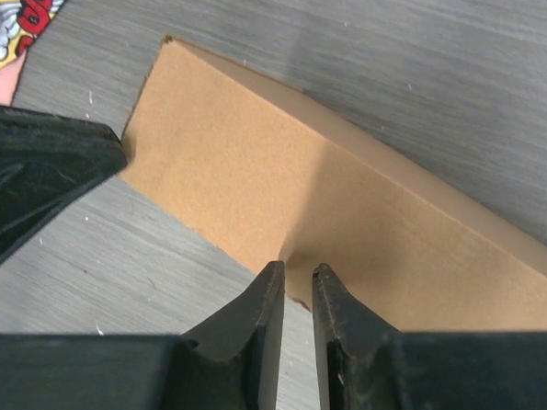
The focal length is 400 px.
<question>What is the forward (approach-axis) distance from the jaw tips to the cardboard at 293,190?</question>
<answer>21 millimeters</answer>
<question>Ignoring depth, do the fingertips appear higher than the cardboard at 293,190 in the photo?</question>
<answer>no</answer>
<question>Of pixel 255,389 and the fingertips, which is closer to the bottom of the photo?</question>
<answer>pixel 255,389</answer>
